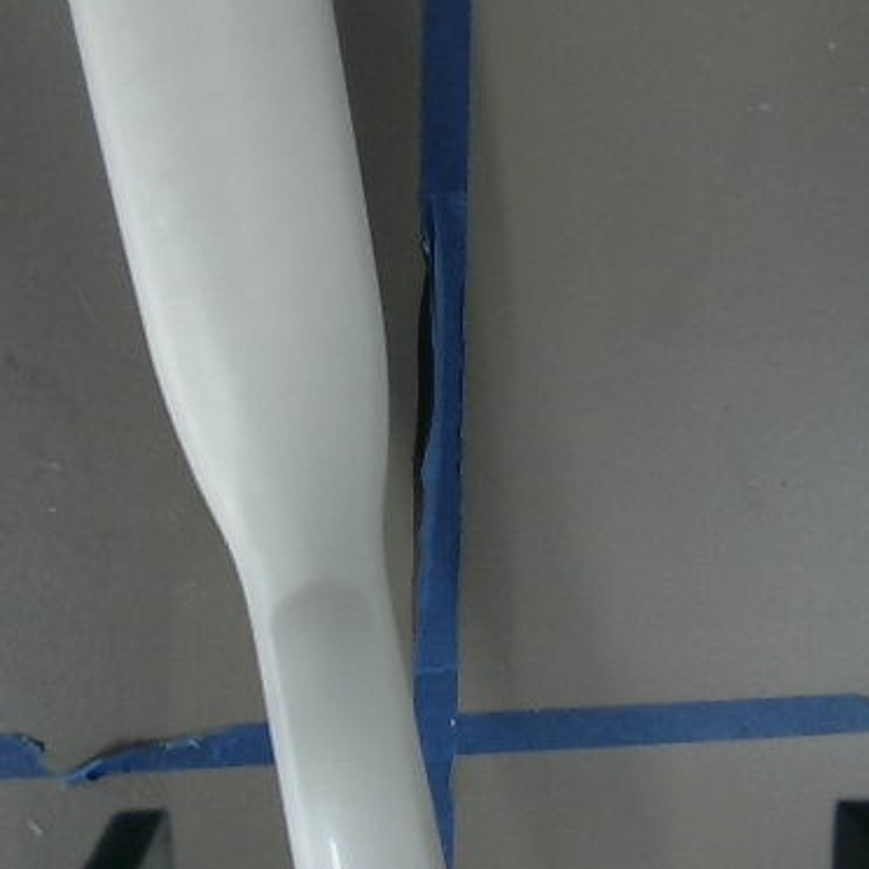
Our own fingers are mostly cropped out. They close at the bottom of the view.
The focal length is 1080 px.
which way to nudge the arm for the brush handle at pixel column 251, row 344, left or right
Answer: left
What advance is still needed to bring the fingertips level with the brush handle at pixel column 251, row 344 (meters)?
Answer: 0.016
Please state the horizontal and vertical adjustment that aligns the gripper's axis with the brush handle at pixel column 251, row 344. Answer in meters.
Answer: left: 0.038; up: 0.072
